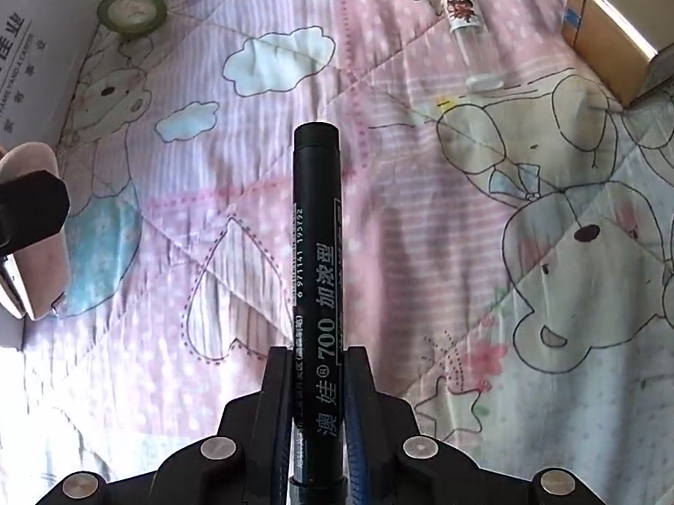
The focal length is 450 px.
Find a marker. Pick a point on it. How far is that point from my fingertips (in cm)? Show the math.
Where the fingertips would meet: at (315, 367), depth ≈ 12.9 cm
Marker: at (315, 315), depth ≈ 11.6 cm
Forward = object depth − fingertip depth = 11.6 − 12.9 = -1.3 cm
Right of the fingertips ≈ 0.0 cm
Down from the fingertips ≈ -1.8 cm
Distance = √(forward² + right² + down²) = √((-1.3)² + 0.0² + (-1.8)²) = 2.2 cm
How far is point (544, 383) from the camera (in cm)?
15.4
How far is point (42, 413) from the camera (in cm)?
22.4
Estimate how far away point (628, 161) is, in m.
0.164
